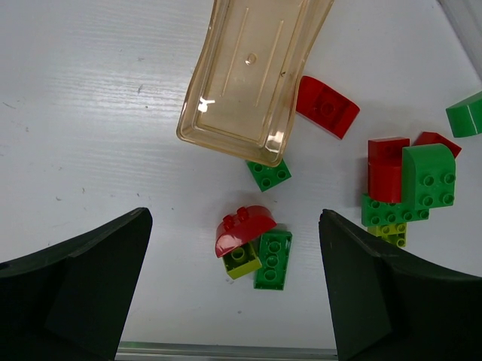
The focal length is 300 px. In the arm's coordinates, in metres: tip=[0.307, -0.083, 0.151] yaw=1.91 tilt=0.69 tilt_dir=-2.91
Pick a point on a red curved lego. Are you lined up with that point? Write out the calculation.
Red curved lego: pixel (238, 229)
Going straight down, the gripper lands at: (222, 171)
Gap right in the image ≈ 0.013 m
Gap up in the image ≈ -0.049 m
Image right, in the arm's axes = (cos(yaw), sin(yaw)) = (cos(1.91), sin(1.91)) = (-0.333, 0.943)
Image up, in the arm's axes = (-sin(yaw), cos(yaw)) = (-0.943, -0.333)
Move = gap right × image right + gap up × image up = 0.013 × (-0.333, 0.943) + (-0.049) × (-0.943, -0.333) = (0.042, 0.029) m
New position = tip + move = (0.307, -0.083) + (0.042, 0.029) = (0.349, -0.054) m
Length of the move = √(0.042² + 0.029²) = 0.051 m
Lined up (within 0.02 m)? 0.051 ≥ 0.02, so no
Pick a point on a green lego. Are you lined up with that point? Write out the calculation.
Green lego: pixel (275, 244)
Going straight down, the gripper lands at: (222, 171)
Gap right in the image ≈ 0.053 m
Gap up in the image ≈ -0.075 m
Image right, in the arm's axes = (cos(yaw), sin(yaw)) = (cos(1.91), sin(1.91)) = (-0.333, 0.943)
Image up, in the arm's axes = (-sin(yaw), cos(yaw)) = (-0.943, -0.333)
Move = gap right × image right + gap up × image up = 0.053 × (-0.333, 0.943) + (-0.075) × (-0.943, -0.333) = (0.053, 0.075) m
New position = tip + move = (0.307, -0.083) + (0.053, 0.075) = (0.360, -0.008) m
Length of the move = √(0.053² + 0.075²) = 0.092 m
Lined up (within 0.02 m)? 0.092 ≥ 0.02, so no
